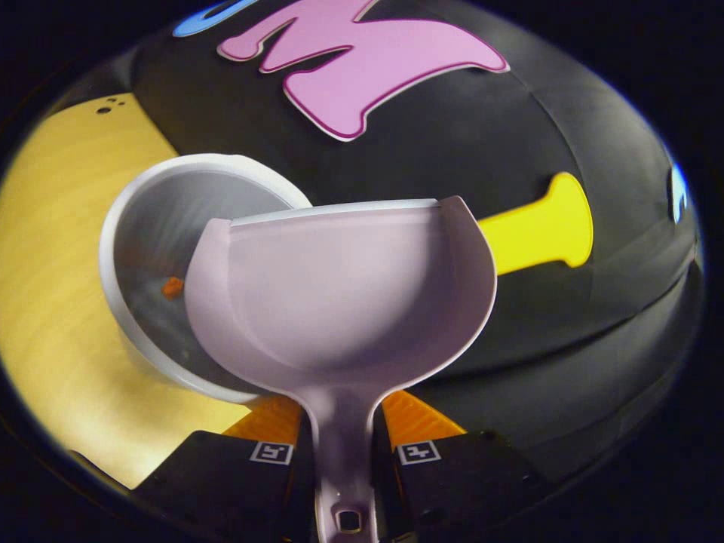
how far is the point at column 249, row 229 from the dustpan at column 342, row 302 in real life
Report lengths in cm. Roughly 9.8 cm in a straight line.
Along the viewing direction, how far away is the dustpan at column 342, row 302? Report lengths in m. Approximately 0.159 m.
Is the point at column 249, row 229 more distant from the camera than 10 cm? Yes
